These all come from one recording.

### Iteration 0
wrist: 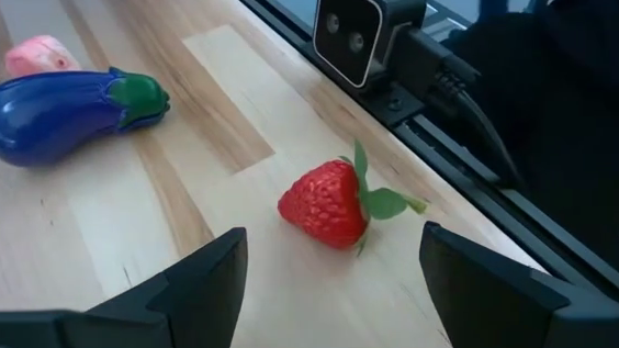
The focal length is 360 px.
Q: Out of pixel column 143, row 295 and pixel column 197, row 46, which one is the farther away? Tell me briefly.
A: pixel column 197, row 46
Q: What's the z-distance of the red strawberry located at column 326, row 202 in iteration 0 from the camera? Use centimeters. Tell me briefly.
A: Around 12.9 cm.
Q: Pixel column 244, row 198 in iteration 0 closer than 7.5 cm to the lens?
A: no

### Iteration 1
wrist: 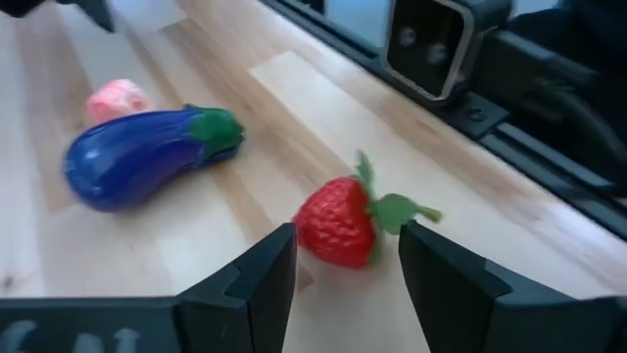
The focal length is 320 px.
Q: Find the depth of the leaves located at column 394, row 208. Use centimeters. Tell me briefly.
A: Somewhere near 11.5 cm.
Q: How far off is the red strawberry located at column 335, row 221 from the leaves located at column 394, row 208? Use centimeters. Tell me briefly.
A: It's about 2.4 cm.
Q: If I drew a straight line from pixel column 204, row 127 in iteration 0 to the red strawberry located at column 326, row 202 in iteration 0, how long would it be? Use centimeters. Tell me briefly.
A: About 8.8 cm apart.

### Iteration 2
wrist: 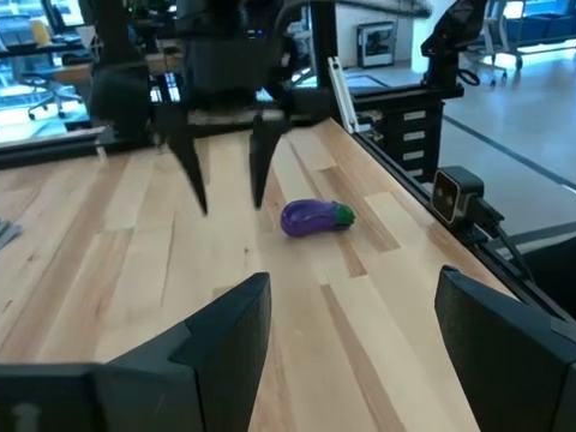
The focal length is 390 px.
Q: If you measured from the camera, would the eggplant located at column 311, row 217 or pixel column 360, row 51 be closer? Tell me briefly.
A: The eggplant located at column 311, row 217, I think.
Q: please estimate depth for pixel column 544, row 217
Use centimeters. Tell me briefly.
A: It's roughly 190.6 cm from the lens.
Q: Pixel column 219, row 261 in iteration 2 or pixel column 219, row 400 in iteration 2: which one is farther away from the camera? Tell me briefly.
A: Pixel column 219, row 261 in iteration 2, it's more distant.
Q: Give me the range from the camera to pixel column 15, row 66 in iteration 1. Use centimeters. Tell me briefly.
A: Around 24.5 cm.

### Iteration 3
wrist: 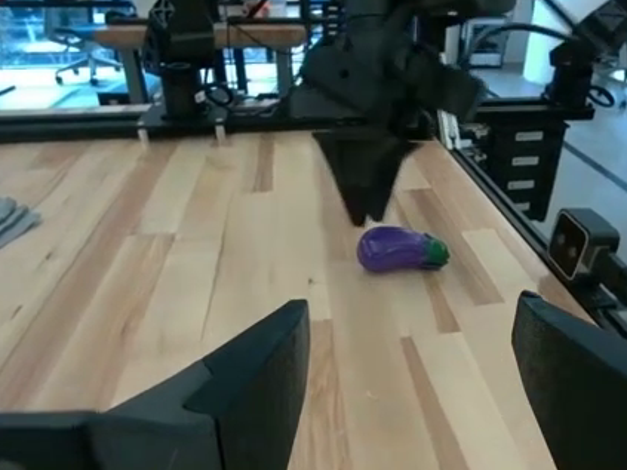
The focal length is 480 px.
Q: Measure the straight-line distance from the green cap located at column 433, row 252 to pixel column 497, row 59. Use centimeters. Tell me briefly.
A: They're about 495.9 cm apart.
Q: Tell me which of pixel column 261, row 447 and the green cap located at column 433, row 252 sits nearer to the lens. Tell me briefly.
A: That's pixel column 261, row 447.
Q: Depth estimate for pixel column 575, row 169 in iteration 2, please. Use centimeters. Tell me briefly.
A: 230.9 cm from the camera.
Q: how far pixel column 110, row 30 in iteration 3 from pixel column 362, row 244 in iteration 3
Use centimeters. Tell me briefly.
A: They're about 178.3 cm apart.
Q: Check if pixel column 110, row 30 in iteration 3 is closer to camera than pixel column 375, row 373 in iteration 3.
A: no
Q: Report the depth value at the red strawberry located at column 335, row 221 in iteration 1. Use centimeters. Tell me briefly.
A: The depth is 10.8 cm.
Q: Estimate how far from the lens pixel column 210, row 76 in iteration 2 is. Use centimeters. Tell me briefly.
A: It's about 28.2 cm away.
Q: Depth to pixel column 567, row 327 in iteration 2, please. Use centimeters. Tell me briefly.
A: Maybe 6.7 cm.
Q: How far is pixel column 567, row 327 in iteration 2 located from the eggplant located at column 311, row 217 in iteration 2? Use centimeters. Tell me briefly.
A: approx 33.2 cm
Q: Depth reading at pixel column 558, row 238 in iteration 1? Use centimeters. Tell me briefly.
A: The depth is 12.2 cm.
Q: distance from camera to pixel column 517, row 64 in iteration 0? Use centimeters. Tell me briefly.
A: About 55.9 cm.
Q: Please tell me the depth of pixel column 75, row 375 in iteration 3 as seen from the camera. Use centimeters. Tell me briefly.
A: It's about 31.8 cm away.
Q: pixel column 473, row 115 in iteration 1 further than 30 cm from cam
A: no
